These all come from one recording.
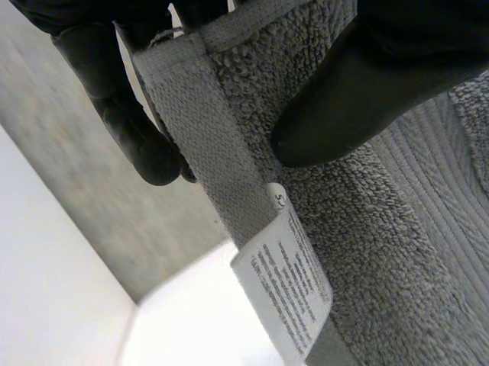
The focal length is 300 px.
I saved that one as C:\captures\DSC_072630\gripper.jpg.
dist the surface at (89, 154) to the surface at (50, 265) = 244 mm.
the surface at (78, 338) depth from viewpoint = 428 mm.
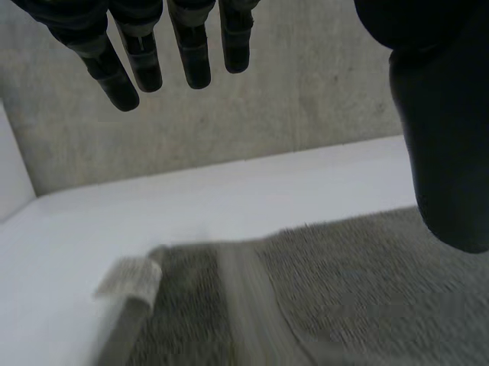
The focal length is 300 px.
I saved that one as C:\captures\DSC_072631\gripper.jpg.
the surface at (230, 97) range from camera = 628 mm.
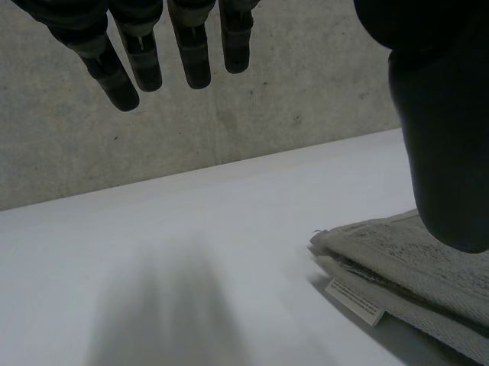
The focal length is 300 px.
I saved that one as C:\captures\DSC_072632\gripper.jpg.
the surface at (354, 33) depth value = 736 mm.
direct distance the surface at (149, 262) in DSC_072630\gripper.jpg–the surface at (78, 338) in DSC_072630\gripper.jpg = 242 mm.
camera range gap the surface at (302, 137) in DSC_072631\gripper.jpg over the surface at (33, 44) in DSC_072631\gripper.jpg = 150 mm.
